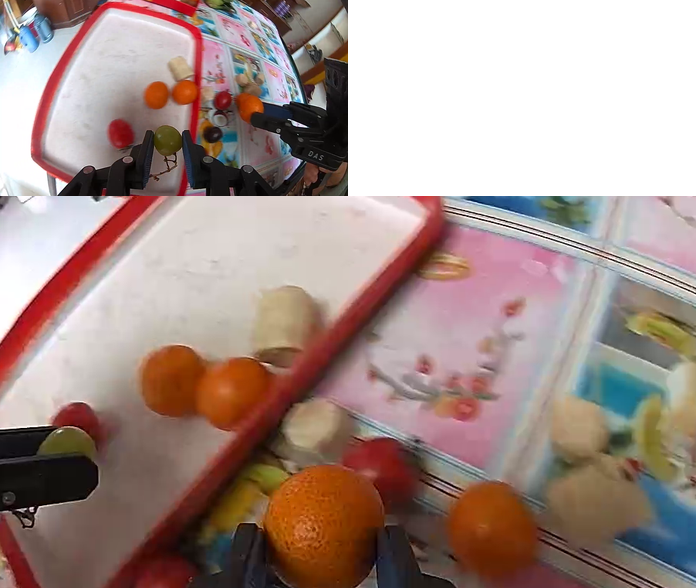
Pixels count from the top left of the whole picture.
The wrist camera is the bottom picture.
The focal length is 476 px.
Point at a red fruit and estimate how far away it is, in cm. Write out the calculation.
Location: (382, 463)
Opposite edges: (361, 440), (414, 497)
Size in pixels = √((414 - 361)² + (497 - 440)²) = 78 px
Real size ≈ 3.0 cm
Distance = focal length · real size / size in pixels = 476 · 3.0 / 78 = 18.3 cm
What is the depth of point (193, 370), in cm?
22.5
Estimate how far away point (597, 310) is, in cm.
19.9
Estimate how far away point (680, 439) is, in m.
0.16
